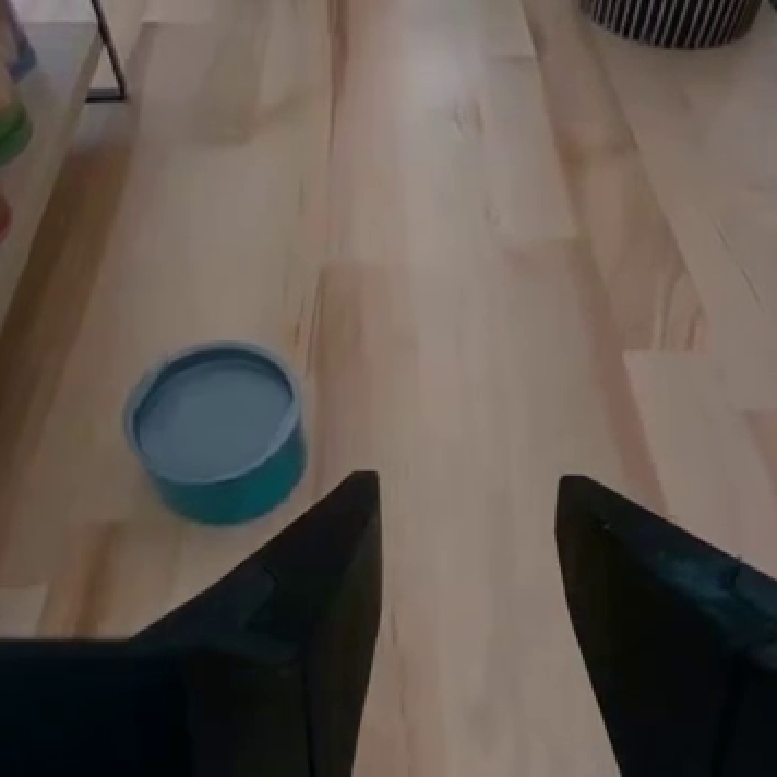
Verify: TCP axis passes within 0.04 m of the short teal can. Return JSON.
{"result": false}
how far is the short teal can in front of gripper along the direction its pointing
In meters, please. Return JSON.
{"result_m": 0.141}
